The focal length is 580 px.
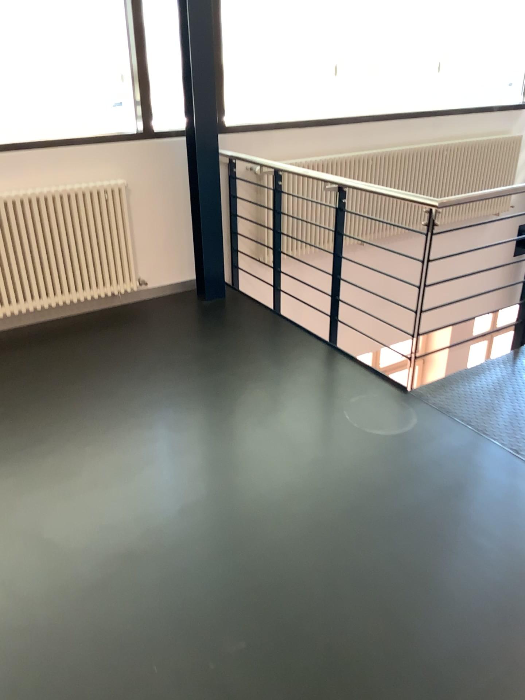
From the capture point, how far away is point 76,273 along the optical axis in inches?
150

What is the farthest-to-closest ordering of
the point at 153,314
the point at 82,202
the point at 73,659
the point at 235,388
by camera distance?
the point at 153,314 → the point at 82,202 → the point at 235,388 → the point at 73,659

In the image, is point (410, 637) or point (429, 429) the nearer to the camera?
point (410, 637)

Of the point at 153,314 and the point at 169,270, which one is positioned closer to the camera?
the point at 153,314

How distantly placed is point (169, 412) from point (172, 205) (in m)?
1.84

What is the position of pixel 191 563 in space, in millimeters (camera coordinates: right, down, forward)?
(-240, 758, 1990)

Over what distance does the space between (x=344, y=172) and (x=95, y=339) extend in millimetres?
2454

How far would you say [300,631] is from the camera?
1.75 meters

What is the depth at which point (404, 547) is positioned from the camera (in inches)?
80.7

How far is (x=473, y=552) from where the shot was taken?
203cm

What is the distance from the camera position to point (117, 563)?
2.00 meters

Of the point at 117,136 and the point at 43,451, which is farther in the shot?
the point at 117,136

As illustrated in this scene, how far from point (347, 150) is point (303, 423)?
2.80 meters

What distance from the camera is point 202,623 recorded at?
177 centimetres

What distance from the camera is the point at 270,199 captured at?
3.78 meters

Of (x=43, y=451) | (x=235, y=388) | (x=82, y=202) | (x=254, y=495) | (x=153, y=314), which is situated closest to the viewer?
(x=254, y=495)

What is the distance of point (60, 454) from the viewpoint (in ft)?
8.36

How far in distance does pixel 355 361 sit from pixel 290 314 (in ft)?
2.52

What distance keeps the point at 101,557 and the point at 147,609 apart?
0.30m

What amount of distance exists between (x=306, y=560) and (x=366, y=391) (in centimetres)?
123

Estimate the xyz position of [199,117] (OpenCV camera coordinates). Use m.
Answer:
(-0.40, -1.47, 3.79)

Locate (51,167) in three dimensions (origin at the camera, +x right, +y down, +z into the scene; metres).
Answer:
(-1.28, -1.07, 3.54)

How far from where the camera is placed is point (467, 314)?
10.6 ft
